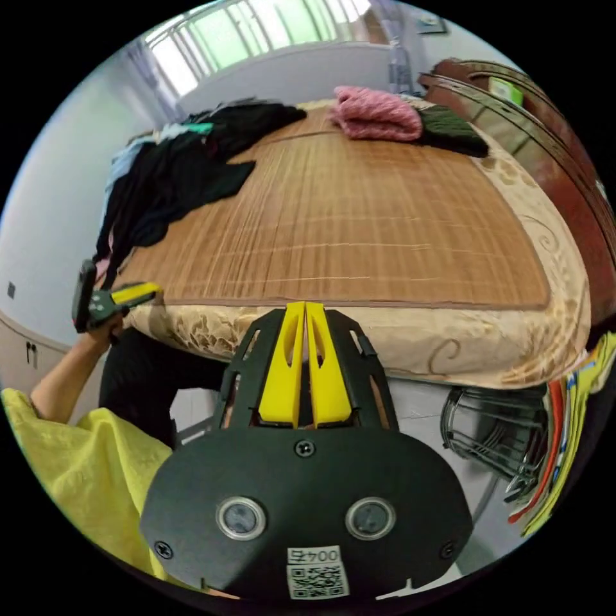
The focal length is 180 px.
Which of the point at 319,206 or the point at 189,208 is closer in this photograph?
the point at 319,206

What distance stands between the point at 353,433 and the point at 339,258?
10.13 inches

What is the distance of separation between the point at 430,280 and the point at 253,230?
34.2 cm

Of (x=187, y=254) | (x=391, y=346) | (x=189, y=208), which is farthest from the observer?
(x=189, y=208)

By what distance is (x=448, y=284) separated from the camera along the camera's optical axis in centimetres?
22.1

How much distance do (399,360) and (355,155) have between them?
53.6cm

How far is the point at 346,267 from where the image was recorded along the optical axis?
26.3 cm

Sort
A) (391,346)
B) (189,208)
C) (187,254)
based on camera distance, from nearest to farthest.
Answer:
(391,346) → (187,254) → (189,208)

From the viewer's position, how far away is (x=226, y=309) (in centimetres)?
28.3

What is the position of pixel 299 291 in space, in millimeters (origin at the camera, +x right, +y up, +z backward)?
(-13, 31, -266)

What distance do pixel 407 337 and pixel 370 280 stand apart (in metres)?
0.097

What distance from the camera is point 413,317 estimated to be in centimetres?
21.9

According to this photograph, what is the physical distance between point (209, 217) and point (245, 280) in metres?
0.287

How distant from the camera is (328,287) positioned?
25.7 cm

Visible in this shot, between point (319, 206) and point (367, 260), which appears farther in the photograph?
point (319, 206)

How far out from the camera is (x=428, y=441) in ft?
1.775

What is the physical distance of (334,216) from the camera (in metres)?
0.306

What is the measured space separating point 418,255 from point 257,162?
58.8 centimetres

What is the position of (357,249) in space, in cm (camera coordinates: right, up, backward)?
(7.9, 10.1, -27.1)

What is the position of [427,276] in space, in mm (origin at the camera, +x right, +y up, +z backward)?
(180, 54, -233)

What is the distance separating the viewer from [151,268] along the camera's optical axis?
0.403m

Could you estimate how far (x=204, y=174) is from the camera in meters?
0.438

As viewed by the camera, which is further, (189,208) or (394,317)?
(189,208)
